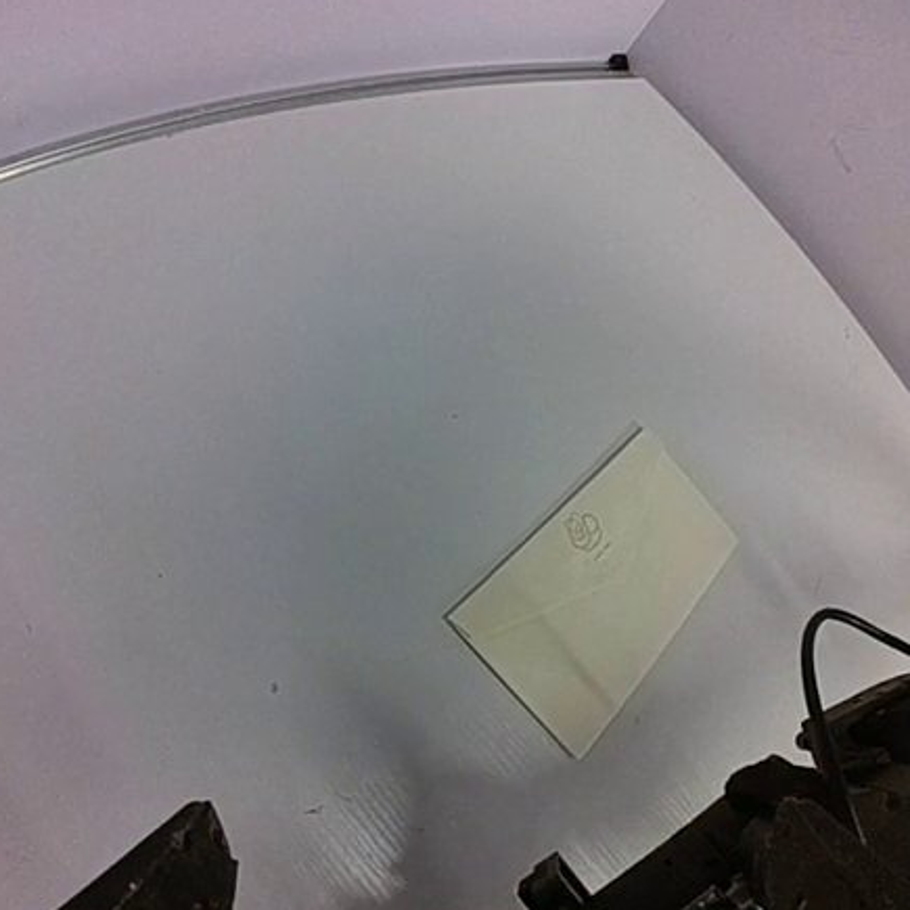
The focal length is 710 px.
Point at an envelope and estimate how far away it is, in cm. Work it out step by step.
Position in the image: (574, 618)
Endpoints: (544, 523), (664, 649)
Apparent size = √((664 - 544)² + (649 - 523)²) = 174 px
Physical size ≈ 11.1 cm
Depth = focal length · physical size / apparent size = 710 · 11.1 / 174 = 45.3 cm
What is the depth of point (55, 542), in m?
0.302
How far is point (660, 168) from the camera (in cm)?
71.5
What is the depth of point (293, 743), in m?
0.316
